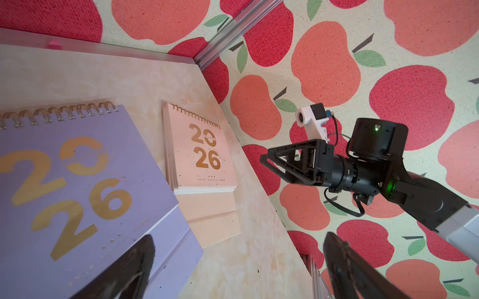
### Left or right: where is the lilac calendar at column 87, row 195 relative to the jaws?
Left.

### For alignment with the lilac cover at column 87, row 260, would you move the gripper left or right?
Left.

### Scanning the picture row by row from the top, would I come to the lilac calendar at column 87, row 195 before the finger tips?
Yes.

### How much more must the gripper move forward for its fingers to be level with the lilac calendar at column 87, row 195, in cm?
~5.2 cm.

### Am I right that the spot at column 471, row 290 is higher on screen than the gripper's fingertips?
No.

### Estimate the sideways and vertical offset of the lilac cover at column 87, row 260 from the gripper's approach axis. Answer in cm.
12.0 cm to the left / 4.9 cm down.

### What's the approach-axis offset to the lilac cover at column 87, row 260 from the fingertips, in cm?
~1.9 cm.

